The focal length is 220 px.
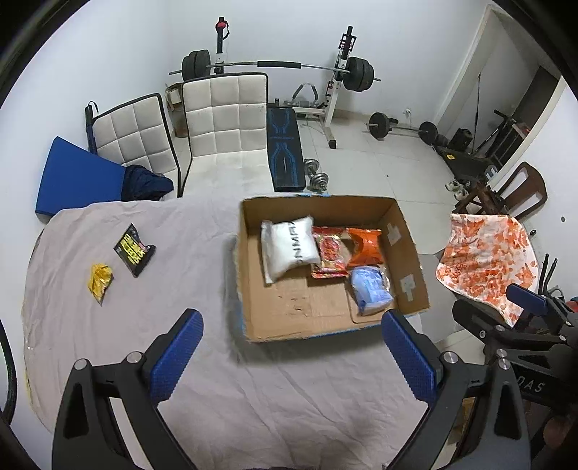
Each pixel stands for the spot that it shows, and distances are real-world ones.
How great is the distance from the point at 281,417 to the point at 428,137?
306.2 cm

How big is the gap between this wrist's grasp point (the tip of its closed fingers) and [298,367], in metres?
0.32

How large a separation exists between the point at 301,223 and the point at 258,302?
18.1 cm

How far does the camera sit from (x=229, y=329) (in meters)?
0.40

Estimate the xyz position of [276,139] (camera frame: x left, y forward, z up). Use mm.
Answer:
(110, 1559, 807)

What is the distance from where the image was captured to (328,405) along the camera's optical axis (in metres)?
0.35

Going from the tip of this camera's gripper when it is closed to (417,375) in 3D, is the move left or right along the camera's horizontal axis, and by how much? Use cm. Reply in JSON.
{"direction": "right", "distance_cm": 5.3}

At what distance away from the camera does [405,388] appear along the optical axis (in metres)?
0.37

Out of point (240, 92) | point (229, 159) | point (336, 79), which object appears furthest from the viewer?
point (336, 79)

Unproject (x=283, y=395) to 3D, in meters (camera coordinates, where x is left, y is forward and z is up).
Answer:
(0.014, 0.354, -0.288)

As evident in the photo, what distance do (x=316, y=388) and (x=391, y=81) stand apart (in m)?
2.61

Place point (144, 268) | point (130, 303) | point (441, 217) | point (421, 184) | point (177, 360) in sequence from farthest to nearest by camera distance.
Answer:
point (421, 184)
point (441, 217)
point (144, 268)
point (130, 303)
point (177, 360)

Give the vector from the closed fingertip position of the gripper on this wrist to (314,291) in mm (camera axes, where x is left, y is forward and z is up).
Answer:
(-48, 327, -63)

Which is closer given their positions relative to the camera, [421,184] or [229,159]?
[229,159]

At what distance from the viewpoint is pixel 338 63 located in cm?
136.5

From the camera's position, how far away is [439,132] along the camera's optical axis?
2.22 metres

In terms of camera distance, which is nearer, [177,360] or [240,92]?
[177,360]

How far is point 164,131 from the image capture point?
804 millimetres

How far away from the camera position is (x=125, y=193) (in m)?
0.80

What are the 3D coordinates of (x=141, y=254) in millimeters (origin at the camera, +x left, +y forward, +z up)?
(348, 431, -21)

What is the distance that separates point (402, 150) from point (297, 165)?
137.1 cm

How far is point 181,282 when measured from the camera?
432 millimetres

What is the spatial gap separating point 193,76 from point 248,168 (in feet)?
3.40

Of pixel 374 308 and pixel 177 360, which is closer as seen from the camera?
pixel 177 360

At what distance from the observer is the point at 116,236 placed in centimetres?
45.6

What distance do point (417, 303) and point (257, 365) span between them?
1.118ft

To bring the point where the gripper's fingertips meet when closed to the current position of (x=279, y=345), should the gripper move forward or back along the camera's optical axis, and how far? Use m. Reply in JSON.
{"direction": "forward", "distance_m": 0.270}
